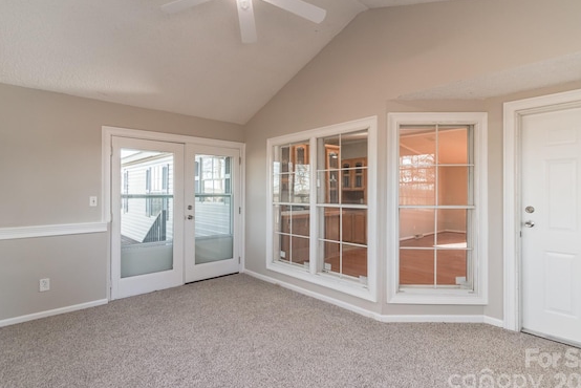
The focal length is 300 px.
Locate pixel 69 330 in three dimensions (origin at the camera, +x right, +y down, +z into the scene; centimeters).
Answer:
(-202, 125, 284)

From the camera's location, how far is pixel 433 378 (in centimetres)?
207

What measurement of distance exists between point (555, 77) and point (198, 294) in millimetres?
4156

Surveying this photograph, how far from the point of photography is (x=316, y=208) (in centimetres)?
367

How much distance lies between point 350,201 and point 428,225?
836 millimetres

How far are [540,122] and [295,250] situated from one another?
2961mm

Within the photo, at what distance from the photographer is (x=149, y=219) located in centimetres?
392

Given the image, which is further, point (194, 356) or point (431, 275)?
point (431, 275)

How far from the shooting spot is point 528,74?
7.44 feet

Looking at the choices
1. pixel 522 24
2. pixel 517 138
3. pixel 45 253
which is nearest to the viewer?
pixel 522 24

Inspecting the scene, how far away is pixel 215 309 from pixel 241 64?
2762 mm

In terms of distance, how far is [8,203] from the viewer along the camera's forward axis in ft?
9.86

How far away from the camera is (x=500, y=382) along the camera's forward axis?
202 centimetres

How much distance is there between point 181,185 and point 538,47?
3926 millimetres

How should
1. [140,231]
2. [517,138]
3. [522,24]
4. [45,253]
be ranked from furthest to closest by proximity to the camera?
[140,231], [45,253], [517,138], [522,24]

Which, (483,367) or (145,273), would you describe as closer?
(483,367)

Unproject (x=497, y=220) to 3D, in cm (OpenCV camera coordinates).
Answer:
(195, 25, 279)

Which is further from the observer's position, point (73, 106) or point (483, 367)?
point (73, 106)

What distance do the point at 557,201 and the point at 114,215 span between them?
14.8ft

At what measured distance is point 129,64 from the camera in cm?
306

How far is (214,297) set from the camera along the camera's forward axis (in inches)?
145

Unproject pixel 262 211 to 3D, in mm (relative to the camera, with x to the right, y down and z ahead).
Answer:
(-402, 250, 4411)

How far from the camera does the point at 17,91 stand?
3024 mm
